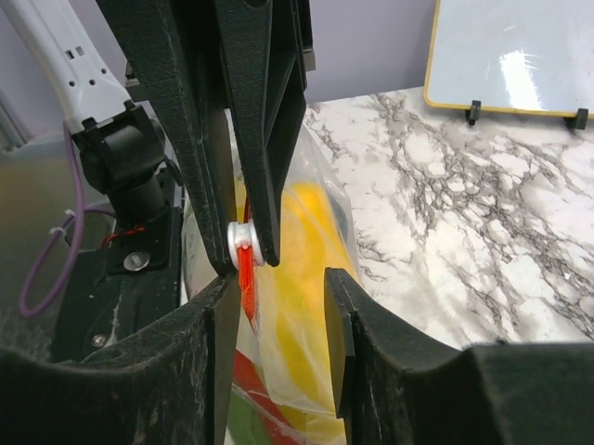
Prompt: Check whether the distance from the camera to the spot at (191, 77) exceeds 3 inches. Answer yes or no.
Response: yes

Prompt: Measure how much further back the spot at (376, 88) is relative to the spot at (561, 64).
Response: 7.3 inches

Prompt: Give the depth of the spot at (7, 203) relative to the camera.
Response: 22.8 inches

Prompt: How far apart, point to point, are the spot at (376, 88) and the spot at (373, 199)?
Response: 13.8 inches

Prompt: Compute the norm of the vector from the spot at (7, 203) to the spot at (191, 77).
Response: 23.6 inches

